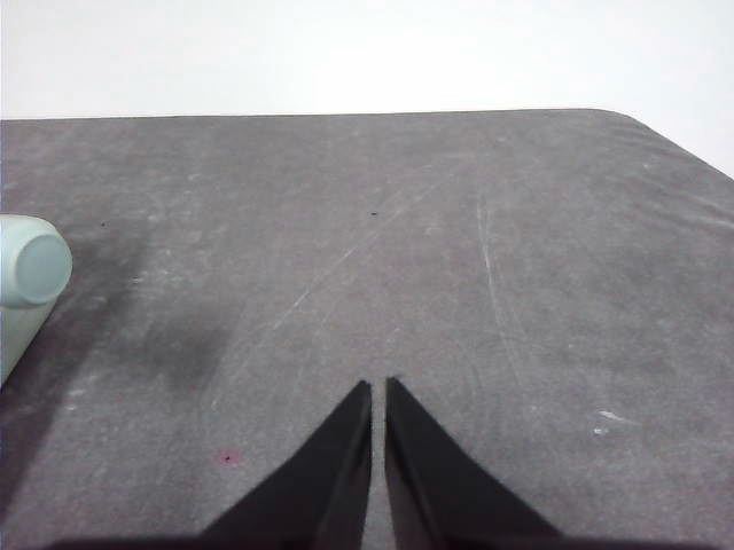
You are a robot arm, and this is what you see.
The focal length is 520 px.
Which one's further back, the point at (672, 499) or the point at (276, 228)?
The point at (276, 228)
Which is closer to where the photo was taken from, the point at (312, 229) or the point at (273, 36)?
The point at (312, 229)
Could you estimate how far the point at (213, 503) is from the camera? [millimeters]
About 225 mm
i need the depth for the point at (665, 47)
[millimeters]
About 671 mm
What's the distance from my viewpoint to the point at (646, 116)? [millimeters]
About 717 mm
